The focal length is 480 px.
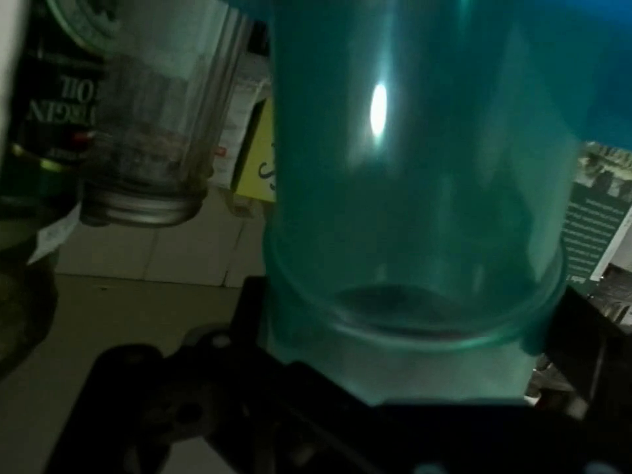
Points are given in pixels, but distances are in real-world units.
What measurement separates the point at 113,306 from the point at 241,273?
13.3cm

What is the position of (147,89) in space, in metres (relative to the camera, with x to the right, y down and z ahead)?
(-0.063, -0.055, 0.181)

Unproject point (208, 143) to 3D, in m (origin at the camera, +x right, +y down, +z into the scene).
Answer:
(-0.047, -0.041, 0.208)

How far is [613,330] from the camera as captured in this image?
0.416 ft

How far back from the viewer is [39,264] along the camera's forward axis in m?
0.152

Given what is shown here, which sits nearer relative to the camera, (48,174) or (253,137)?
(48,174)

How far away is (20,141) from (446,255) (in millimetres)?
114

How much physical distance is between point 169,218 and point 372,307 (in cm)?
10.8

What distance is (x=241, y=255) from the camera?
481 mm

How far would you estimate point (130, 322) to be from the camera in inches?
15.19

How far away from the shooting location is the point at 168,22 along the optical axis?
6.80 inches

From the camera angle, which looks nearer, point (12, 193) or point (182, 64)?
point (12, 193)

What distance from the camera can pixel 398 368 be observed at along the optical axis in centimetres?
12.8

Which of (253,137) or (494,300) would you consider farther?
(253,137)

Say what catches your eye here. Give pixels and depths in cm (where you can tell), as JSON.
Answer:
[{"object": "yellow box", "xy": [259, 160], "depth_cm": 33.6}, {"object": "green printed box", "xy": [602, 210], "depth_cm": 24.6}, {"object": "olive oil bottle", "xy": [56, 112], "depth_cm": 12.8}, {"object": "glass jar", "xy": [158, 125]}, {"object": "translucent teal container", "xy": [407, 198]}]

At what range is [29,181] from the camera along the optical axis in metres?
0.130

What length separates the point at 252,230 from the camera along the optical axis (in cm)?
47.3

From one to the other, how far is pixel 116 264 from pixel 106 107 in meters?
0.275
